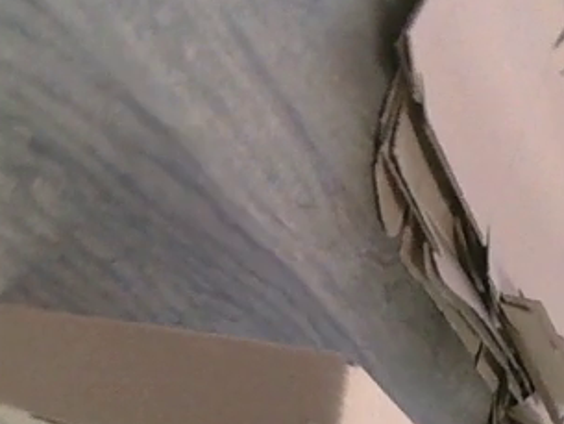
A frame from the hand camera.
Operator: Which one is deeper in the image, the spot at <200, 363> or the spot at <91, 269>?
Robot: The spot at <91, 269>.
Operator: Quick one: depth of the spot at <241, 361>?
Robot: Approximately 17.2 cm.
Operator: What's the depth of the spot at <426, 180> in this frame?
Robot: Approximately 47.8 cm.
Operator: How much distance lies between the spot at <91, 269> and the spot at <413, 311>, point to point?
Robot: Approximately 27.6 cm.
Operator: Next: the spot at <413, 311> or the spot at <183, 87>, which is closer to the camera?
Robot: The spot at <183, 87>.
